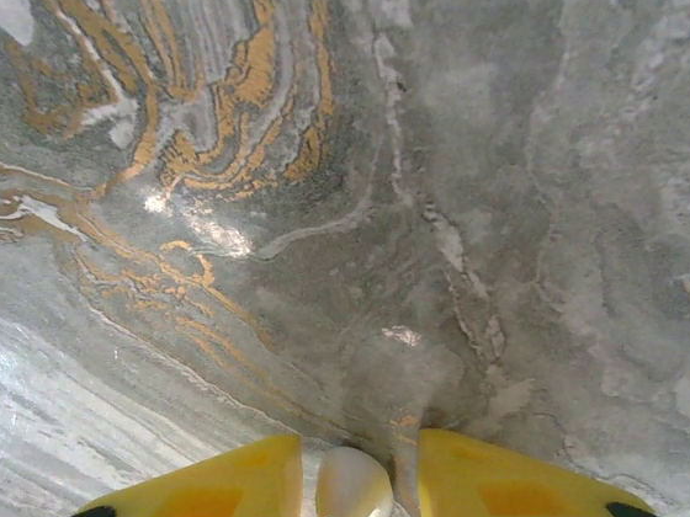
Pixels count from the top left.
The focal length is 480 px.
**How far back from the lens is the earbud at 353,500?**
around 8.5 cm

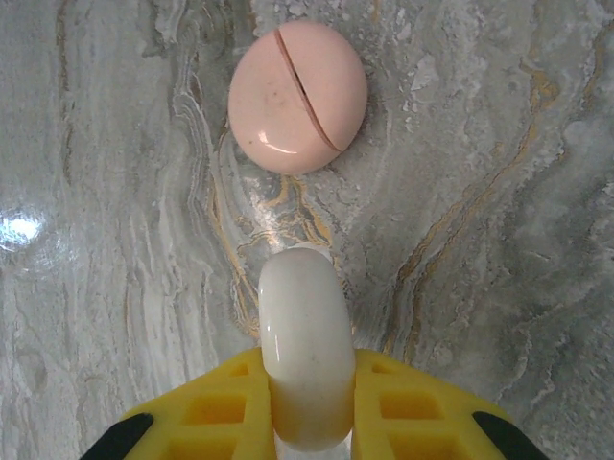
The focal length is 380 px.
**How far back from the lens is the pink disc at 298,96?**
around 11.6 cm

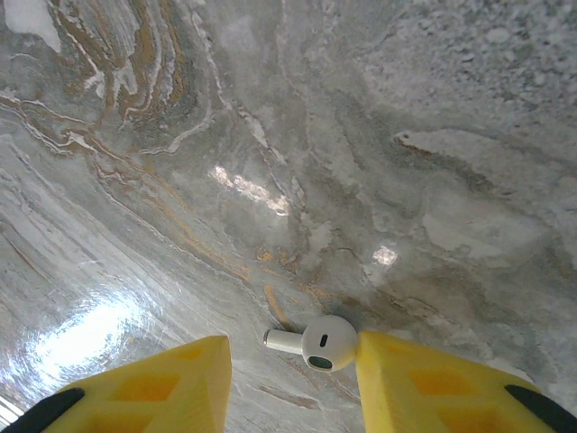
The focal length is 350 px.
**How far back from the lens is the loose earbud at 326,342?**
around 9.6 cm

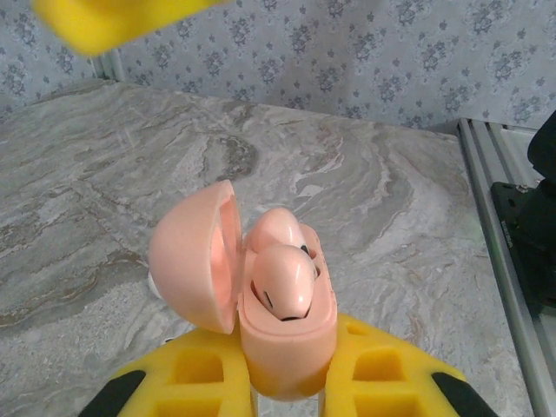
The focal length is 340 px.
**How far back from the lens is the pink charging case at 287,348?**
around 6.2 cm

